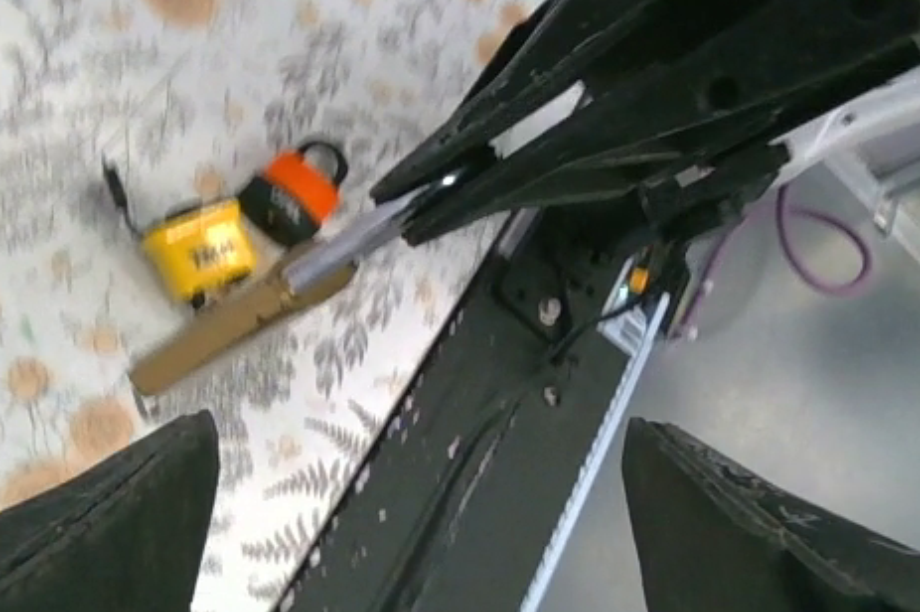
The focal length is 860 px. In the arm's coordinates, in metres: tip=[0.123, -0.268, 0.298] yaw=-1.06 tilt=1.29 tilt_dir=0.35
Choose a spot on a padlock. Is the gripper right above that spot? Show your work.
Padlock: at (287, 199)
Where the gripper would land: (117, 578)
Offset right in the image ≈ 0.055 m
Offset up in the image ≈ 0.192 m
Image right, in the arm's axes = (cos(yaw), sin(yaw)) = (cos(-1.06), sin(-1.06)) = (0.489, -0.872)
Image up, in the arm's axes = (-sin(yaw), cos(yaw)) = (0.872, 0.489)
Move = offset right * image right + offset up * image up = 0.055 * (0.489, -0.872) + 0.192 * (0.872, 0.489) = (0.194, 0.046) m
New position = tip + move = (0.123, -0.268) + (0.194, 0.046) = (0.317, -0.222) m
Length of the move = sqrt(0.194^2 + 0.046^2) = 0.199 m
Lined up (within 0.02 m)? 0.199 >= 0.02, so no
